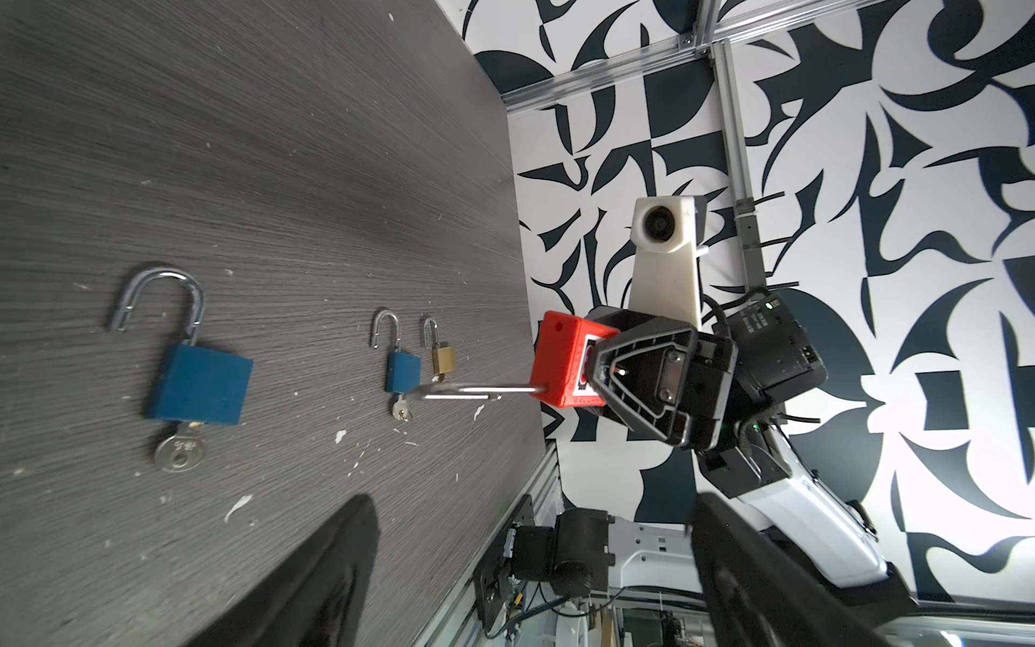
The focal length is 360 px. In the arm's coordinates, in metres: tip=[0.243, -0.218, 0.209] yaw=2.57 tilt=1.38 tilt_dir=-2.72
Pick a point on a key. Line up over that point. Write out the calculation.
Key: pixel (181, 450)
Spot straight below the gripper: (80, 525)
Offset right in the image: about 0.020 m
Offset up in the image: about 0.030 m
Image right, in the arm's axes = (cos(yaw), sin(yaw)) = (cos(2.57), sin(2.57)) = (-0.841, 0.541)
Image up, in the arm's axes = (-sin(yaw), cos(yaw)) = (-0.541, -0.841)
Move = offset right * image right + offset up * image up = 0.020 * (-0.841, 0.541) + 0.030 * (-0.541, -0.841) = (-0.033, -0.014) m
Goal = tip + move = (0.243, -0.218) + (-0.033, -0.014) = (0.210, -0.232) m
Length of the move = sqrt((-0.033)^2 + (-0.014)^2) = 0.036 m
Already lined up (within 0.02 m)? 0.036 >= 0.02, so no
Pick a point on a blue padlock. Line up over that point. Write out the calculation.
Blue padlock: pixel (199, 392)
Spot straight below the gripper: (80, 525)
Offset right in the image: about 0.013 m
Offset up in the image: about 0.055 m
Image right, in the arm's axes = (cos(yaw), sin(yaw)) = (cos(2.57), sin(2.57)) = (-0.841, 0.541)
Image up, in the arm's axes = (-sin(yaw), cos(yaw)) = (-0.541, -0.841)
Move = offset right * image right + offset up * image up = 0.013 * (-0.841, 0.541) + 0.055 * (-0.541, -0.841) = (-0.041, -0.039) m
Goal = tip + move = (0.243, -0.218) + (-0.041, -0.039) = (0.202, -0.257) m
Length of the move = sqrt((-0.041)^2 + (-0.039)^2) = 0.057 m
Already lined up (within 0.02 m)? 0.057 >= 0.02, so no
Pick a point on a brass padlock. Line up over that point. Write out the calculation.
Brass padlock: pixel (443, 353)
Spot straight below the gripper: (80, 525)
Offset right in the image: about 0.236 m
Offset up in the image: about 0.160 m
Image right, in the arm's axes = (cos(yaw), sin(yaw)) = (cos(2.57), sin(2.57)) = (-0.841, 0.541)
Image up, in the arm's axes = (-sin(yaw), cos(yaw)) = (-0.541, -0.841)
Move = offset right * image right + offset up * image up = 0.236 * (-0.841, 0.541) + 0.160 * (-0.541, -0.841) = (-0.285, -0.007) m
Goal = tip + move = (0.243, -0.218) + (-0.285, -0.007) = (-0.042, -0.225) m
Length of the move = sqrt((-0.285)^2 + (-0.007)^2) = 0.285 m
Already lined up (within 0.02 m)? 0.285 >= 0.02, so no
